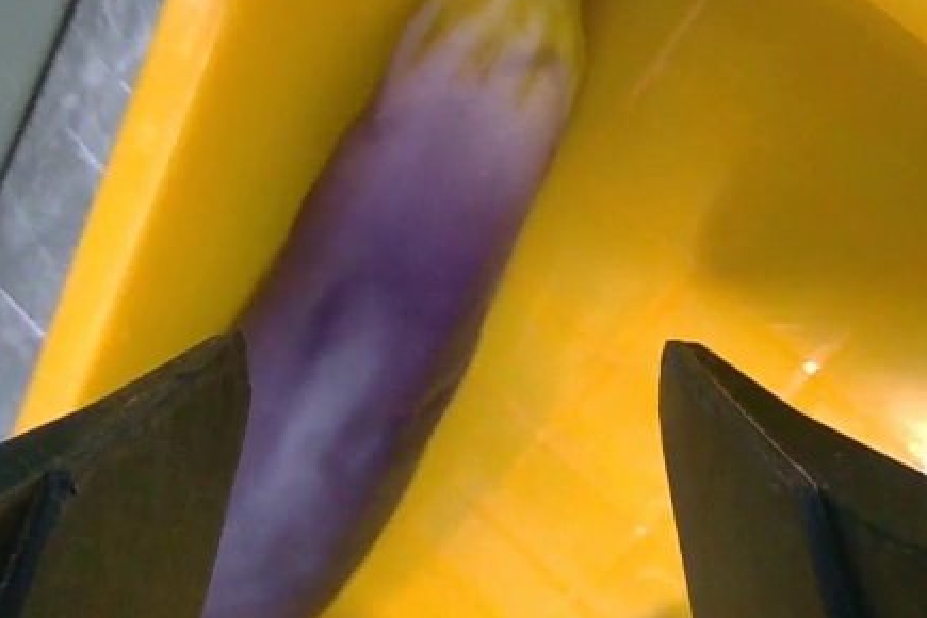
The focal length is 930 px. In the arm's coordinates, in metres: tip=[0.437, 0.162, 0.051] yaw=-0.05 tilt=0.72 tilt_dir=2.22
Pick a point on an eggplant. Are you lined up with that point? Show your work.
Eggplant: at (359, 322)
Going straight down, the gripper lands at: (555, 285)
Offset right in the image: about -0.018 m
Offset up in the image: about 0.002 m
Image right, in the arm's axes = (cos(yaw), sin(yaw)) = (cos(-0.05), sin(-0.05)) = (0.999, -0.050)
Image up, in the arm's axes = (-sin(yaw), cos(yaw)) = (0.050, 0.999)
Move = offset right * image right + offset up * image up = -0.018 * (0.999, -0.050) + 0.002 * (0.050, 0.999) = (-0.018, 0.003) m
Goal = tip + move = (0.437, 0.162) + (-0.018, 0.003) = (0.419, 0.165) m
Length of the move = sqrt((-0.018)^2 + 0.003^2) = 0.018 m
Lined up (within 0.02 m)? 0.018 < 0.02, so yes
